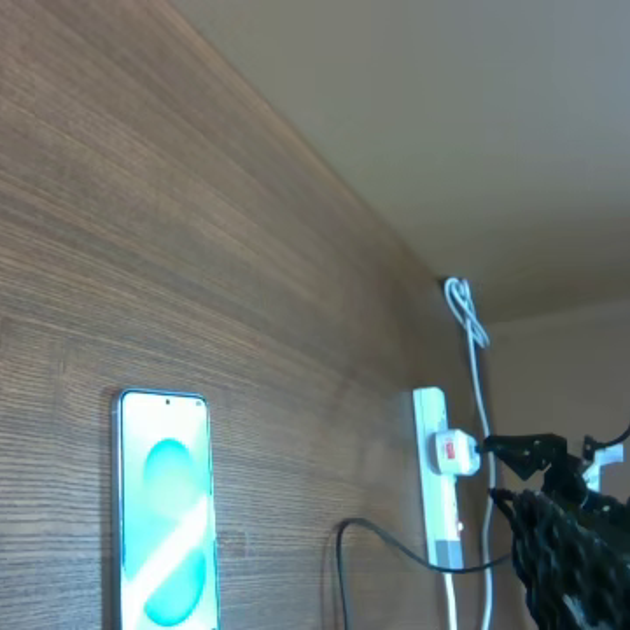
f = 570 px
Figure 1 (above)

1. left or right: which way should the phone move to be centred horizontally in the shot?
right
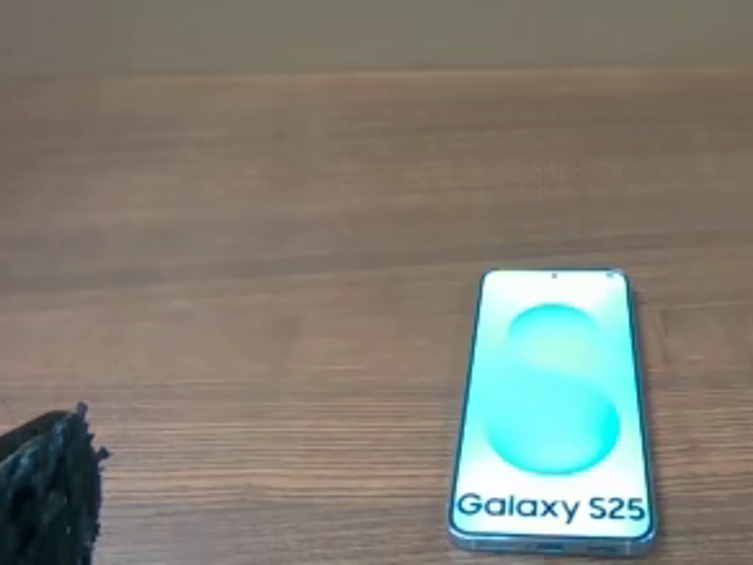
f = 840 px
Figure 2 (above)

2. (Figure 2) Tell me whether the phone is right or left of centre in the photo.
right
